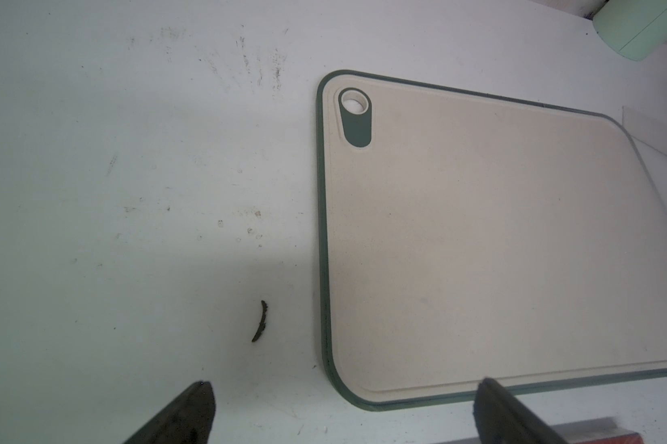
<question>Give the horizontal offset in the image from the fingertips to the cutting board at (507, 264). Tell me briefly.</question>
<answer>Around 5.6 inches to the right.</answer>
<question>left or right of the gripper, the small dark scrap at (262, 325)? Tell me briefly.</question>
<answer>Left.</answer>
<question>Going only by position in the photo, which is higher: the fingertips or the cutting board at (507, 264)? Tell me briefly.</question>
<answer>In the photo, the cutting board at (507, 264) appears higher than the fingertips.</answer>
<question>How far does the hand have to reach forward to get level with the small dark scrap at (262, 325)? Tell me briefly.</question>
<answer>Roughly 3.0 inches.</answer>
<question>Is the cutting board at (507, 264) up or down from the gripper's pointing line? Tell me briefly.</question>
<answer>You'd move down.</answer>
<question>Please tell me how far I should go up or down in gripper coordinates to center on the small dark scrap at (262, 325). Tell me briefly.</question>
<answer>Go 1.7 inches down.</answer>
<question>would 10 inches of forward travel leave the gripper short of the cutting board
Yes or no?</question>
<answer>no</answer>
